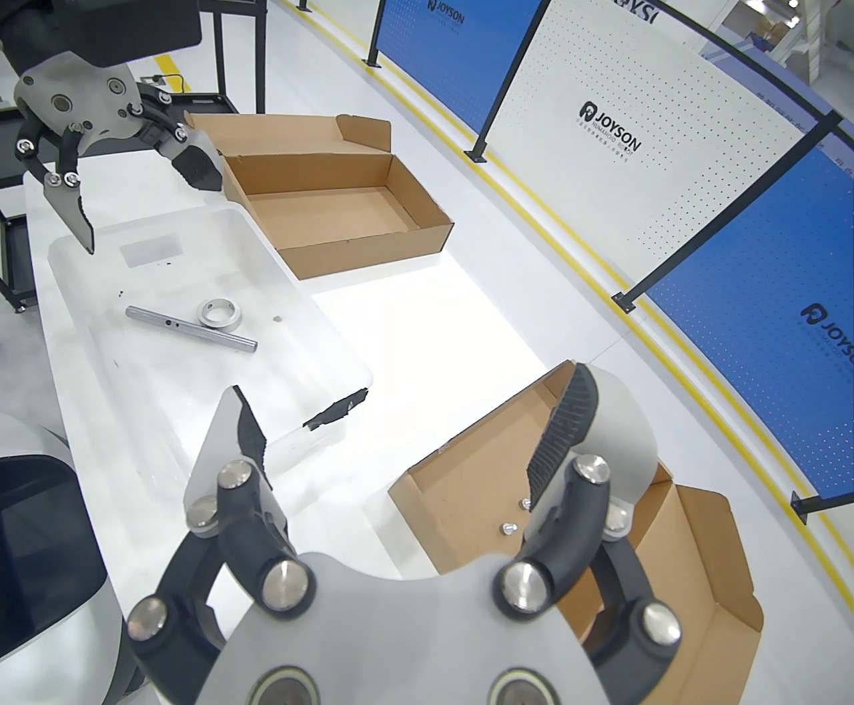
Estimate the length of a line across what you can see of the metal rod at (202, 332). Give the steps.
Actual size ≈ 15.1 cm
Opposite edges: (125, 309), (256, 348)
Apparent size = √((256 - 125)² + (348 - 309)²) = 137 px
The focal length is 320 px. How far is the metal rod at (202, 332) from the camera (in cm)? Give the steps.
Depth = focal length × actual size / apparent size = 320 × 15.1 / 137 = 35.3 cm
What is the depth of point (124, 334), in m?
0.354
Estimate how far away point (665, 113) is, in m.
1.419
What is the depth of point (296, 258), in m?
0.454
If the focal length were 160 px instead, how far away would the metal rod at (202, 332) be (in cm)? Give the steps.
Depth = focal length × actual size / apparent size = 160 × 15.1 / 137 = 17.6 cm
